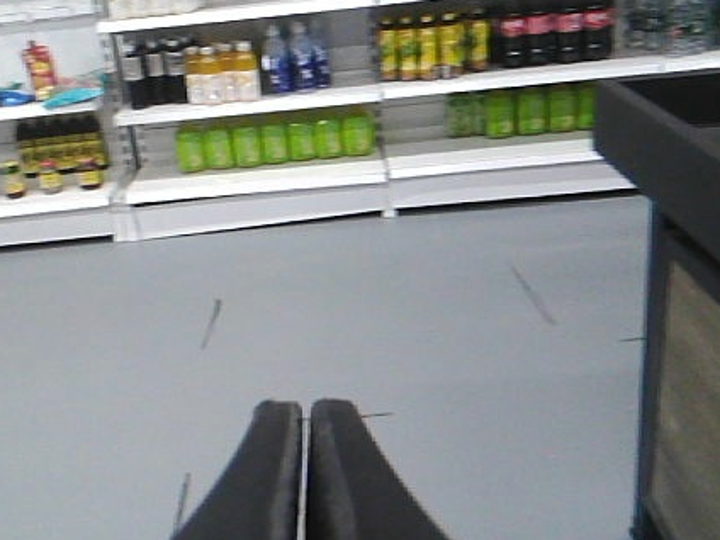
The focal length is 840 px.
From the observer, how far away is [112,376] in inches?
79.92

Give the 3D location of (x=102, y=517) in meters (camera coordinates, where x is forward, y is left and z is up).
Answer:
(1.563, 0.483, -0.465)

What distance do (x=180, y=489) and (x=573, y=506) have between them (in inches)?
28.59

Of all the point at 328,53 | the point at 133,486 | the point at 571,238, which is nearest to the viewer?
the point at 133,486

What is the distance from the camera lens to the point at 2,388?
6.599ft

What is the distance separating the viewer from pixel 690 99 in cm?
117.5

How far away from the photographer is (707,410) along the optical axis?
1.119 metres

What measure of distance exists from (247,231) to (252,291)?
0.480 metres

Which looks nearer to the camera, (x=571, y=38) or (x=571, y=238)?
(x=571, y=238)

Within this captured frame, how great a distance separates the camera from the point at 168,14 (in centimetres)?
268.1

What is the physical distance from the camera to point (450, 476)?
1.611m

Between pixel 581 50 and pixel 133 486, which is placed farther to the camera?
pixel 581 50

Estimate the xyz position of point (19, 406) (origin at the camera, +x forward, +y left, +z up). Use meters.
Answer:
(1.934, 0.798, -0.322)

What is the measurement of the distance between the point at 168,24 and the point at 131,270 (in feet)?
2.638

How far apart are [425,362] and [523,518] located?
0.557m

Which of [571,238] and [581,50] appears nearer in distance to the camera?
[571,238]

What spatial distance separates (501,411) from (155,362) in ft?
2.815

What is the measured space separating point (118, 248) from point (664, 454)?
2015 millimetres

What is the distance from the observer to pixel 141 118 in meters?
2.784

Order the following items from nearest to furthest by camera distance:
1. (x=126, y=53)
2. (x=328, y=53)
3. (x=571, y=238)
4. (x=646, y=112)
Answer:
(x=646, y=112), (x=571, y=238), (x=126, y=53), (x=328, y=53)

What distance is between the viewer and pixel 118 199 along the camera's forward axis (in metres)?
2.822

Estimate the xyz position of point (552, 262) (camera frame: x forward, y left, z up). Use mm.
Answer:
(2472, -553, 22)

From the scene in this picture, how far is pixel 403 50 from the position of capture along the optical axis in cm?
283.2
